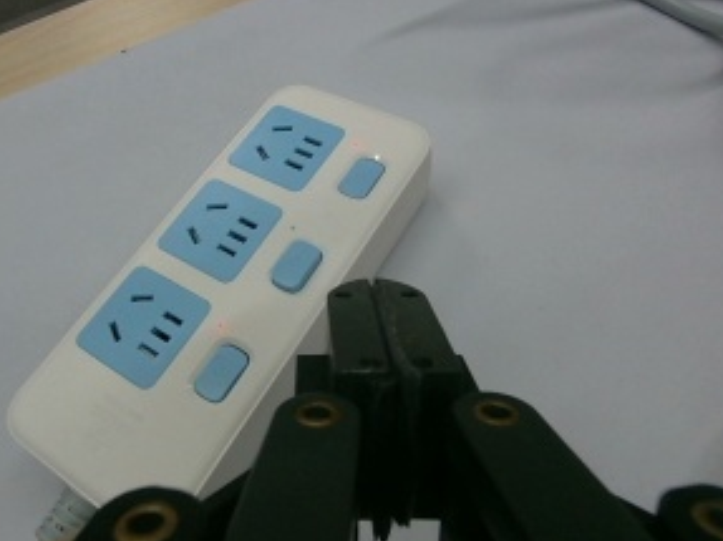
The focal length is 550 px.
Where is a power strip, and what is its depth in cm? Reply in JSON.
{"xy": [144, 406], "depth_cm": 16.4}
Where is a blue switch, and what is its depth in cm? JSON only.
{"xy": [222, 373], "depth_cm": 16.6}
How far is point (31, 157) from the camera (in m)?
0.27
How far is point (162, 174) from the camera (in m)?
0.25
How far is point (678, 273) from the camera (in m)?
0.19
